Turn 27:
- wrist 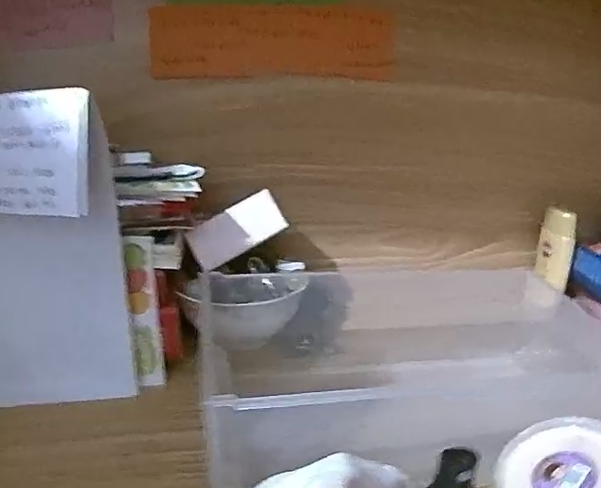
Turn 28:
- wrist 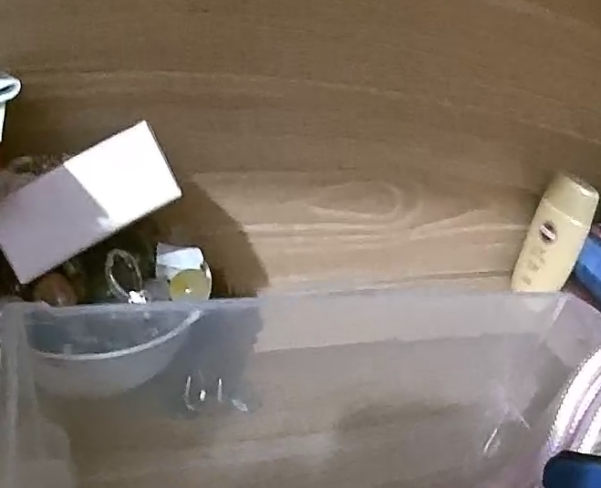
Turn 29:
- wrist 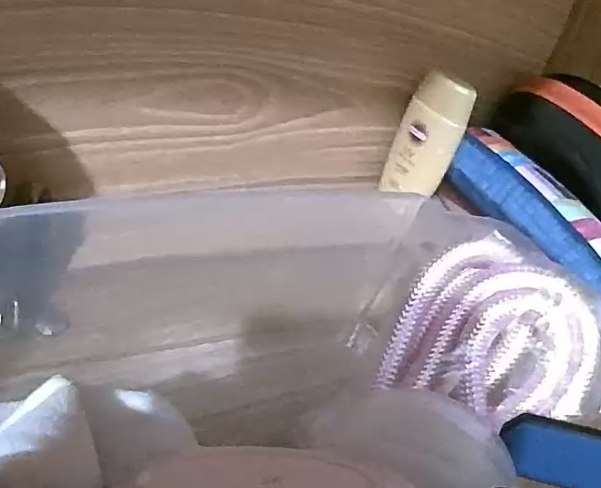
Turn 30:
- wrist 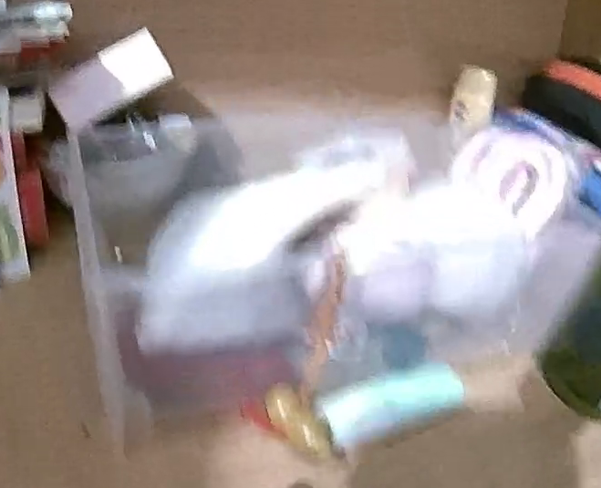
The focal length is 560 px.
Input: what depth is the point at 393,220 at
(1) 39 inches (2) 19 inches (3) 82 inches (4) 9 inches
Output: (4) 9 inches
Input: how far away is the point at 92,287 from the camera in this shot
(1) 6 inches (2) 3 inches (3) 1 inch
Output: (1) 6 inches
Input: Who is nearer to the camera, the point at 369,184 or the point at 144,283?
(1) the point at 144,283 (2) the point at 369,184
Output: (1) the point at 144,283
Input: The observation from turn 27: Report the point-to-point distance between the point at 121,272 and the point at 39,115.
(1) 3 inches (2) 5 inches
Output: (2) 5 inches
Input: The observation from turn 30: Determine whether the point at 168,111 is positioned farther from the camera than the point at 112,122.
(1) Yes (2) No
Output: (1) Yes
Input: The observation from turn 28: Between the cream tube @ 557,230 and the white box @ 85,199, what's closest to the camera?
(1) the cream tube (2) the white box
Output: (2) the white box
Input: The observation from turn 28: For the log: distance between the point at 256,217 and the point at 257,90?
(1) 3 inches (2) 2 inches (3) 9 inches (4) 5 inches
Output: (1) 3 inches
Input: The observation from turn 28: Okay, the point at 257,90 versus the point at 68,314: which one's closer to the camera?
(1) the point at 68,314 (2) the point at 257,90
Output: (1) the point at 68,314
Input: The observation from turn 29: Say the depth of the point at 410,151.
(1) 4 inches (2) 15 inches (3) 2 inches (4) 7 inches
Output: (2) 15 inches
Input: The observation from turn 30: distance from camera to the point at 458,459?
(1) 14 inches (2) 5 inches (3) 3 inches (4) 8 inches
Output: (4) 8 inches
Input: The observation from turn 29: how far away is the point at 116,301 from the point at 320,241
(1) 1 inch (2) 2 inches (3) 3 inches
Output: (3) 3 inches
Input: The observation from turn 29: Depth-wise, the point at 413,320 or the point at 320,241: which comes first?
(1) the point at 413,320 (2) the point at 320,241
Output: (1) the point at 413,320
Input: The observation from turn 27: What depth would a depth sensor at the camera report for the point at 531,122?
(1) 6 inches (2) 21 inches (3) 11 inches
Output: (2) 21 inches
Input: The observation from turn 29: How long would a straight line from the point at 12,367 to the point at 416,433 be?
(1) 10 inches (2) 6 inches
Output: (2) 6 inches
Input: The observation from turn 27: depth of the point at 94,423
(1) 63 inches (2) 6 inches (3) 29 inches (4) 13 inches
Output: (4) 13 inches
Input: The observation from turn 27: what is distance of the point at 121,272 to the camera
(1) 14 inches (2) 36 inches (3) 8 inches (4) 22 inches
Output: (1) 14 inches
